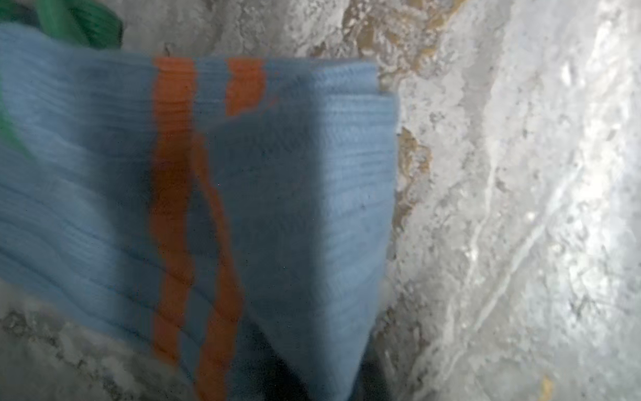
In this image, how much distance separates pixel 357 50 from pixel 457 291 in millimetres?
66

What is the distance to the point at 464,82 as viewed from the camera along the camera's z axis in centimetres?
8.4

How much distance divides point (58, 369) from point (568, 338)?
0.17 m

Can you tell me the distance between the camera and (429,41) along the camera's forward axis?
8.3 centimetres

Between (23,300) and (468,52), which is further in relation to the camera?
(23,300)

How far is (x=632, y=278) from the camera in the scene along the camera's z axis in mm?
86

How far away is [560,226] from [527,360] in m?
0.04

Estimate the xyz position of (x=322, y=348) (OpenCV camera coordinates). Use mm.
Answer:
(1, 27, 75)

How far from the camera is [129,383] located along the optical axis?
0.448 feet

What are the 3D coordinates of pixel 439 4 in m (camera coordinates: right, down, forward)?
(0.029, -0.045, 0.080)

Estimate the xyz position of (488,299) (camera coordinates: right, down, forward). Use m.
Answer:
(0.044, 0.023, 0.096)

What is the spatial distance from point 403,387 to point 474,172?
0.06m

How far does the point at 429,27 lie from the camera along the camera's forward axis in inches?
3.24

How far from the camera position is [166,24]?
0.10 metres

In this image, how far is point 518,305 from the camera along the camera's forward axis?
0.10 meters

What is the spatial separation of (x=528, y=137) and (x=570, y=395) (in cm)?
6.4

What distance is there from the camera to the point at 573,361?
95 mm

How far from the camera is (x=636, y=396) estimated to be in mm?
93

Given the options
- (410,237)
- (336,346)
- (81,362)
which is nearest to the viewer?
(336,346)

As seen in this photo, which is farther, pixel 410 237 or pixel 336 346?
pixel 410 237

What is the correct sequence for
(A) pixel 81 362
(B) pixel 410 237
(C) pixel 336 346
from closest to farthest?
(C) pixel 336 346
(B) pixel 410 237
(A) pixel 81 362
